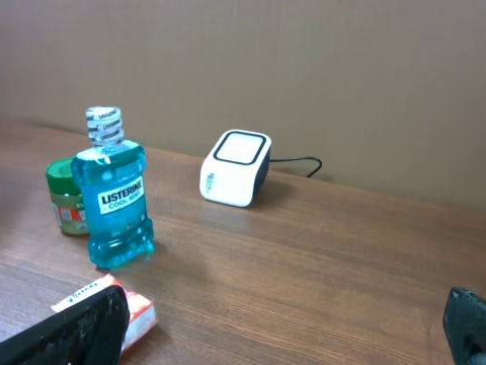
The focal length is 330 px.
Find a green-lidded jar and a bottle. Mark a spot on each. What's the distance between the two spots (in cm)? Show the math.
Green-lidded jar: at (65, 192), depth ≈ 38.4 cm
Bottle: at (108, 166), depth ≈ 32.4 cm
Offset across the image ≈ 8.9 cm
Depth offset = 38.4 - 32.4 = 6.0 cm
Distance = sqrt(offset across the image^2 + depth offset^2) = sqrt(8.9^2 + 6.0^2) = 10.7 cm
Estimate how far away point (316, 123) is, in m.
0.628
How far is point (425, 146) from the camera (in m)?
0.593
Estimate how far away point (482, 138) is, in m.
0.563
